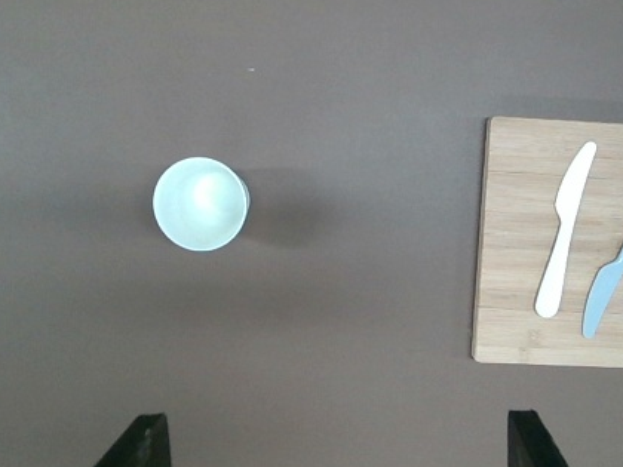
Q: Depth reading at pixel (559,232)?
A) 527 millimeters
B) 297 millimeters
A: A) 527 millimeters
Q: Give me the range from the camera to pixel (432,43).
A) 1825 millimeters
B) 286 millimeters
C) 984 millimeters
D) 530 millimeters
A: D) 530 millimeters
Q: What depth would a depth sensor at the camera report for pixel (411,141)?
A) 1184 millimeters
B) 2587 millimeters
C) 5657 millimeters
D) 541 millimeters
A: D) 541 millimeters
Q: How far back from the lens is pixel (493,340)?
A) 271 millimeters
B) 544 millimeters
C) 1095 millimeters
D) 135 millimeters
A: B) 544 millimeters
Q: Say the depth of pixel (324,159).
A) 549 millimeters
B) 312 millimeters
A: A) 549 millimeters
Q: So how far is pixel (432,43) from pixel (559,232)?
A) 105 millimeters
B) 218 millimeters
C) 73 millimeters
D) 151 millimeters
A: B) 218 millimeters
